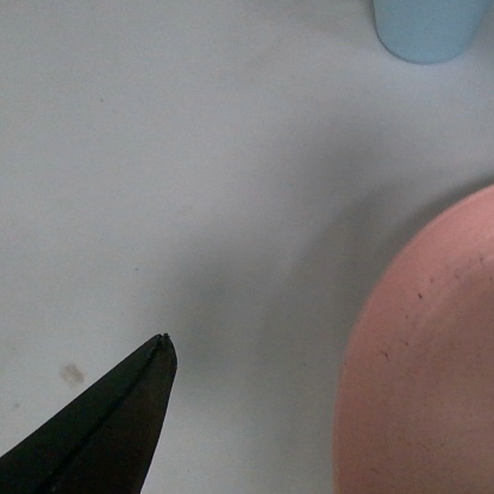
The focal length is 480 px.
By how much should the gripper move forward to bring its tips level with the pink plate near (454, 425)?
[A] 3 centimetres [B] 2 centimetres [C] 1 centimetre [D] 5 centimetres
D
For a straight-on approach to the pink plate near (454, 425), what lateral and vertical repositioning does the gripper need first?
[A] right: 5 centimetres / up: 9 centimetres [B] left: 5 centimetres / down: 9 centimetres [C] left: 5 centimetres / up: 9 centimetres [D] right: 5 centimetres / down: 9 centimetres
D
